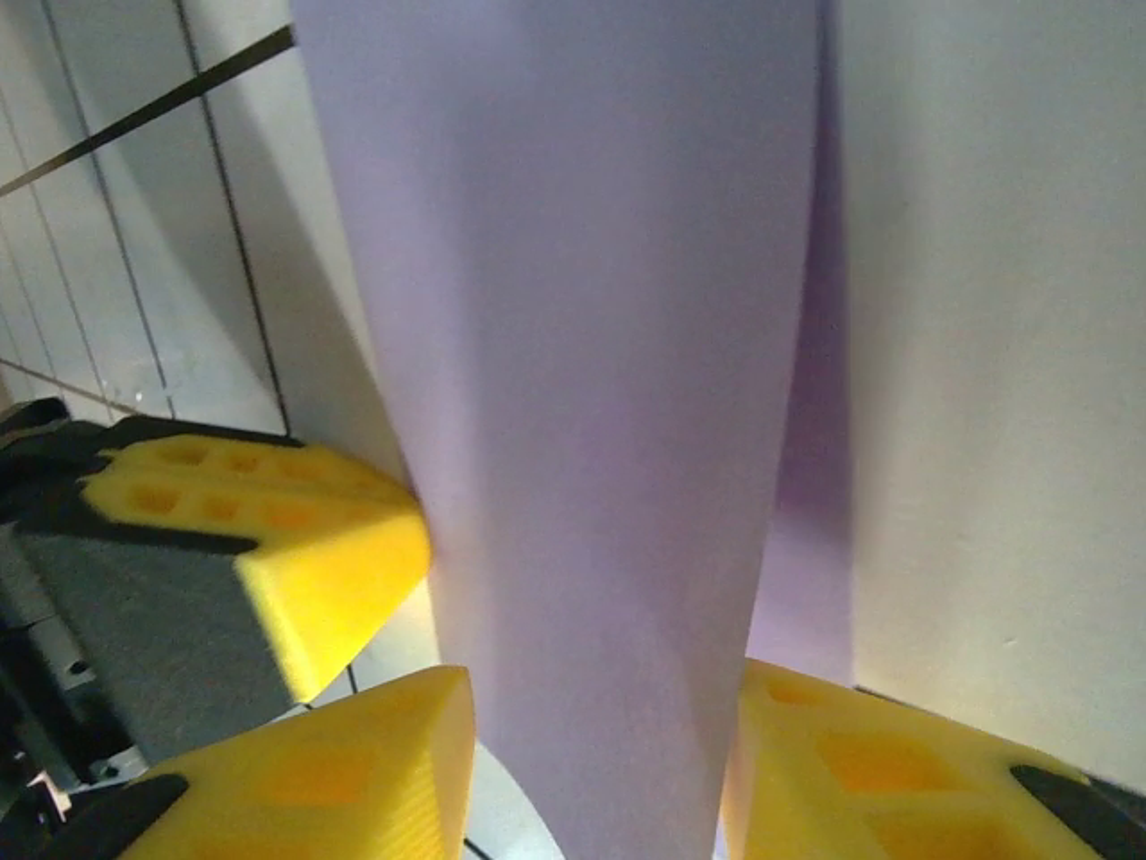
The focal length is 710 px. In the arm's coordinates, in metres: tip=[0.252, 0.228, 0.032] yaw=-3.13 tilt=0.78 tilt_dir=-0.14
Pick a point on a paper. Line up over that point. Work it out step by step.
Paper: at (573, 325)
Going straight down, the gripper lands at: (684, 627)
Offset right in the picture: about -0.021 m
Offset up in the picture: about 0.043 m
Picture right, in the arm's axes = (cos(yaw), sin(yaw)) = (cos(-3.13), sin(-3.13)) = (-1.000, -0.012)
Picture up, in the arm's axes = (-sin(yaw), cos(yaw)) = (0.012, -1.000)
Move = offset right * picture right + offset up * picture up = -0.021 * (-1.000, -0.012) + 0.043 * (0.012, -1.000) = (0.022, -0.043) m
New position = tip + move = (0.252, 0.228) + (0.022, -0.043) = (0.274, 0.185) m
Length of the move = sqrt(0.022^2 + (-0.043)^2) = 0.048 m
Lined up before moving (within 0.02 m)? 0.048 >= 0.02, so no
